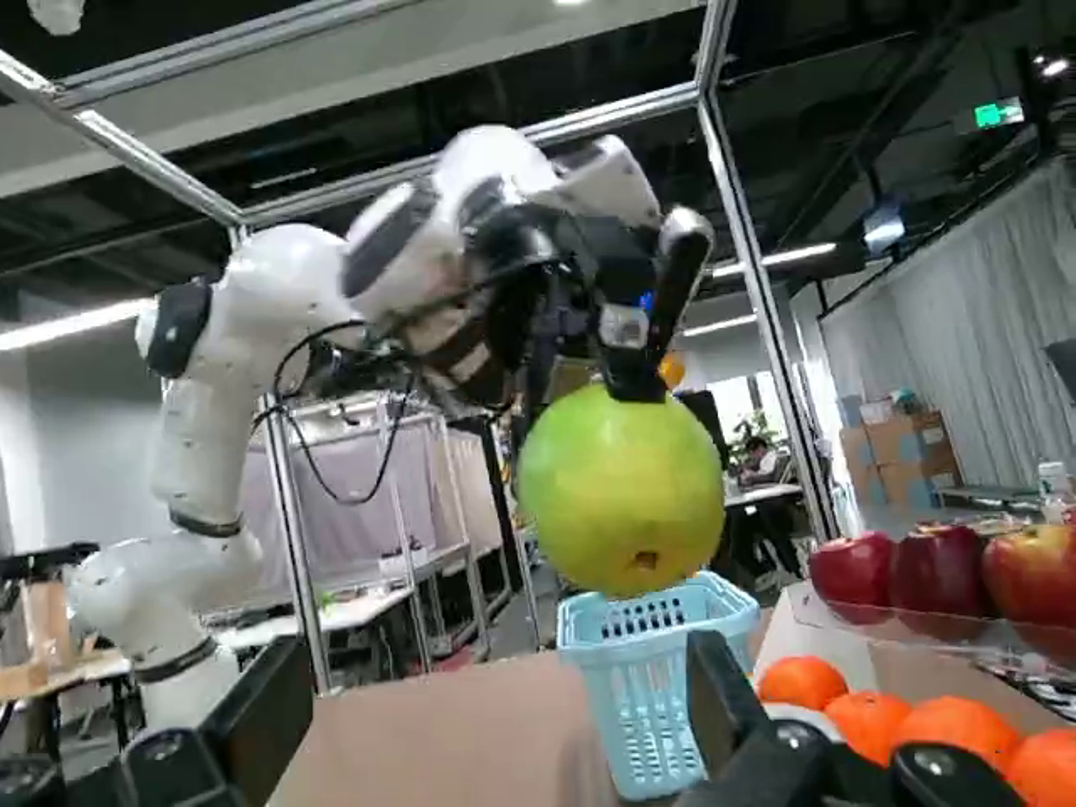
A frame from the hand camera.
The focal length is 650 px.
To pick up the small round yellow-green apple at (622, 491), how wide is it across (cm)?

The small round yellow-green apple at (622, 491) measures 9.0 centimetres across.

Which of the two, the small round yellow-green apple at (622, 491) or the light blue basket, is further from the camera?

Between the small round yellow-green apple at (622, 491) and the light blue basket, the more distant from the lens is the light blue basket.

